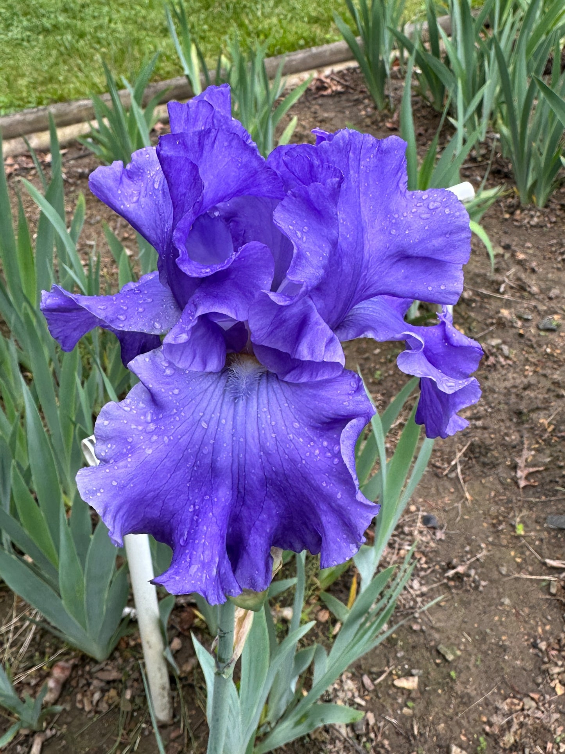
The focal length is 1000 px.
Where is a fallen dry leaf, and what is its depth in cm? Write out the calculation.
Position in the image: (526, 469)
Edge pixels: (524, 439), (526, 485)
Apparent span = sqrt((526 - 524)^2 + (485 - 439)^2) = 46 px
True span ≈ 3.8 cm
Depth = focal length * true span / apparent span = 1000 * 3.8 / 46 = 82.6 cm
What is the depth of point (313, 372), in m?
0.388
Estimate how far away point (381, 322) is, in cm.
41.6
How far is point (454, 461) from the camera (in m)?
0.831
